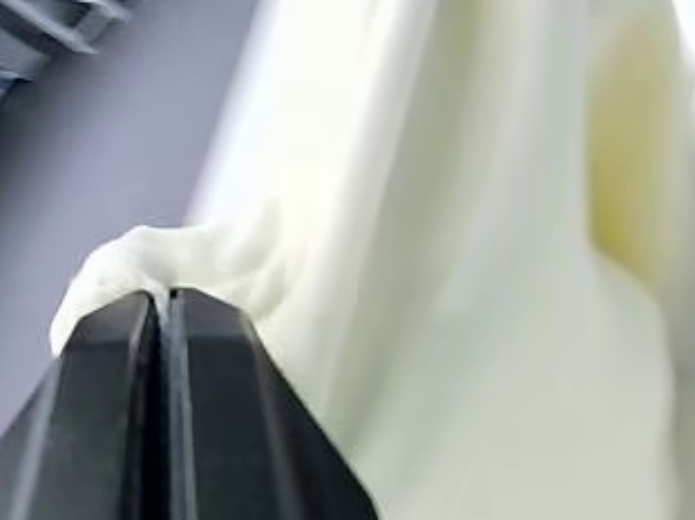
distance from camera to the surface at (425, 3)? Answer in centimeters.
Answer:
10.7 cm.
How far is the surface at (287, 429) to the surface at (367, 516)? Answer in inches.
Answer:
My estimate is 0.4 in.
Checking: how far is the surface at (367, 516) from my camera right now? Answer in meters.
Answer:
Approximately 0.062 m.
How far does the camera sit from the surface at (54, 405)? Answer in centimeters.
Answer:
About 6.1 cm from the camera.
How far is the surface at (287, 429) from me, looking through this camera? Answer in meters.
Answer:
About 0.063 m.
